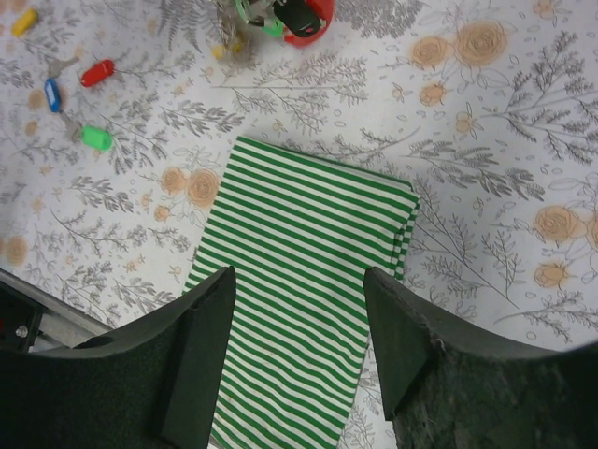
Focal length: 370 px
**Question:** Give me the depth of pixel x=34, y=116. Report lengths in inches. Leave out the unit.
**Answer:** 19.0

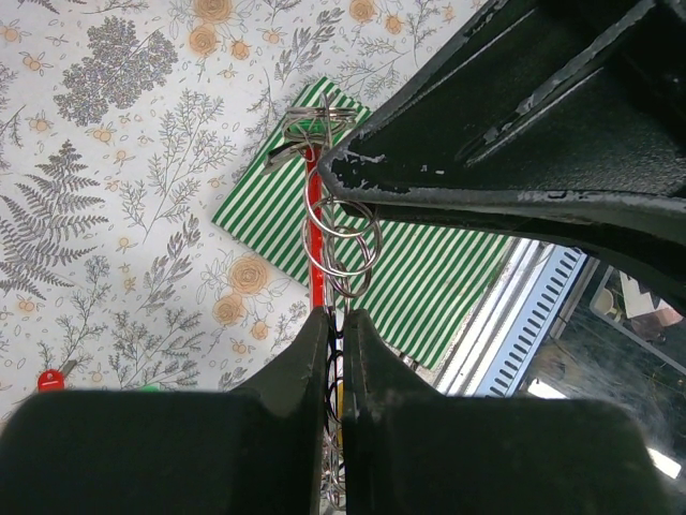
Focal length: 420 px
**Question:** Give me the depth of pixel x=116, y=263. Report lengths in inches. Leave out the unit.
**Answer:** 16.2

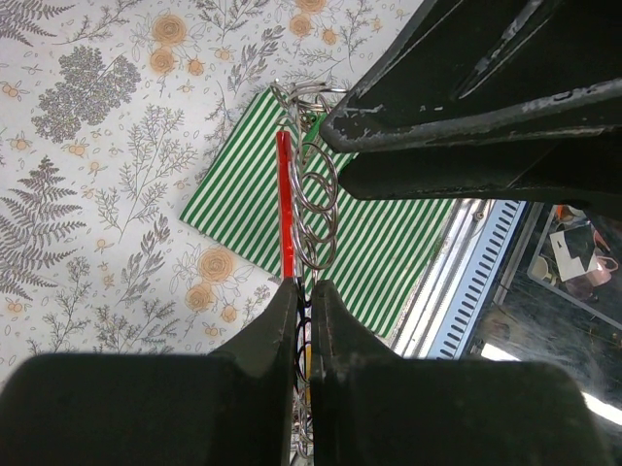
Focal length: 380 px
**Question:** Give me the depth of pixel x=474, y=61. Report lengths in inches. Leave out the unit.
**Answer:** 3.9

